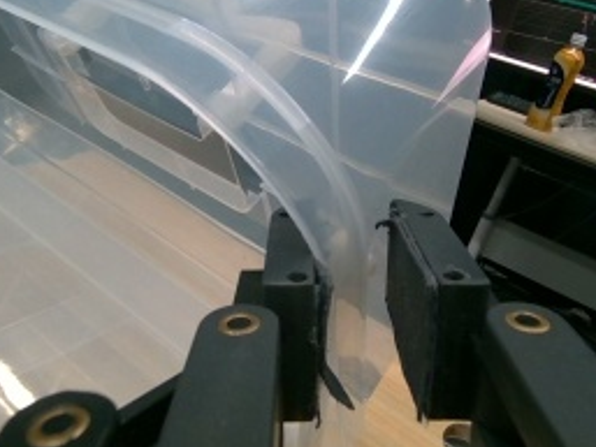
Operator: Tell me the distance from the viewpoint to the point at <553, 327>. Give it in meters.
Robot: 0.070
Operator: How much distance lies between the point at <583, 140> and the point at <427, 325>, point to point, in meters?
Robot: 1.214
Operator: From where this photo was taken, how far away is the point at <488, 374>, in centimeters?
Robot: 7.3
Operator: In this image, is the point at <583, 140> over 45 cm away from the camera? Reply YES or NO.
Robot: YES.
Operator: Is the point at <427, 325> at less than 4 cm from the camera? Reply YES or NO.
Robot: NO.
